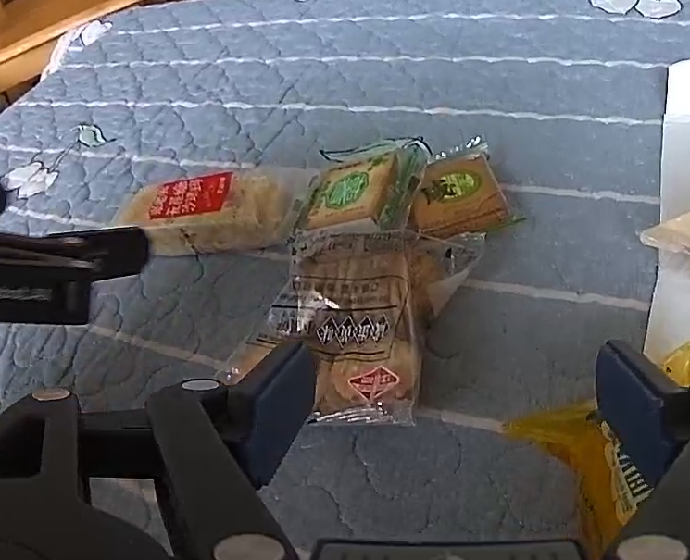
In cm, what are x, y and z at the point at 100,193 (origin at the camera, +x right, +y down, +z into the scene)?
(-15.4, -5.0, 42.0)

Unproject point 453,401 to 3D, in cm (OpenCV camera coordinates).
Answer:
(3.8, 4.4, 24.8)

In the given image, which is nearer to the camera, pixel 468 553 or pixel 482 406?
pixel 468 553

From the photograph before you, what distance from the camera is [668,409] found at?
92 millimetres

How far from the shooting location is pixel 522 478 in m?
0.219

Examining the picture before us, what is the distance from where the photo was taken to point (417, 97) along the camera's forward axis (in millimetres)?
413

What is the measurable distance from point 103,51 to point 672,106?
516mm

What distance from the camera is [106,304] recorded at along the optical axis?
337 mm

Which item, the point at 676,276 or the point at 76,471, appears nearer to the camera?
the point at 76,471

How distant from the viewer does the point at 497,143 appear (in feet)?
1.174

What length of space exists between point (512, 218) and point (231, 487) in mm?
258

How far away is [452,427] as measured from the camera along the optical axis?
0.241 meters

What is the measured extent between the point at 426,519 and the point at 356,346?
0.214ft

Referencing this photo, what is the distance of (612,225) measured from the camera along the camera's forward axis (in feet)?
0.958

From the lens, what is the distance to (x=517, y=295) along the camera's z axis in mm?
278

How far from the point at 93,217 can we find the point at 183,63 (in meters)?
0.202

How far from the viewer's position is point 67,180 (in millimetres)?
445

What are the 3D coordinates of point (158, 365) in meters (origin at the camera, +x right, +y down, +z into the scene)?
(-0.082, 0.038, 0.299)

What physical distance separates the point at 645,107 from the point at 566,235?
0.114 meters

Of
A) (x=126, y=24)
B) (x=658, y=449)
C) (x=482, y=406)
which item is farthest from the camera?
(x=126, y=24)

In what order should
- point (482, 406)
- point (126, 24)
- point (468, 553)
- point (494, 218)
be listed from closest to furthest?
point (468, 553) < point (482, 406) < point (494, 218) < point (126, 24)

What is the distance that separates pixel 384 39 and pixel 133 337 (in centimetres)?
29.5

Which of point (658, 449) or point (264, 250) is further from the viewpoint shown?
point (264, 250)
